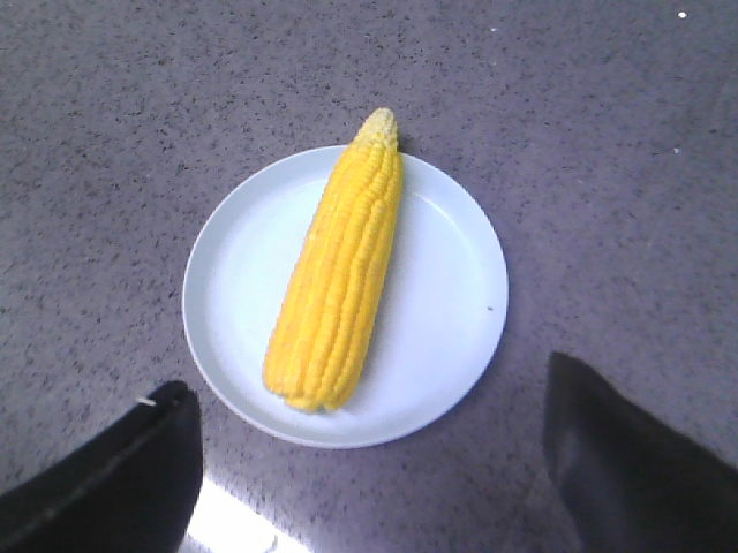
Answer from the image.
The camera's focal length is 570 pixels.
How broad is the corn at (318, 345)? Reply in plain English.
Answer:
That'd be about 4.7 cm.
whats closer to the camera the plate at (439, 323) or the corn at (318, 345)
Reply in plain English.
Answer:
The corn, by the look of it.
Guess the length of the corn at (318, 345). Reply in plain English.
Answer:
Roughly 18.1 cm at its longest.
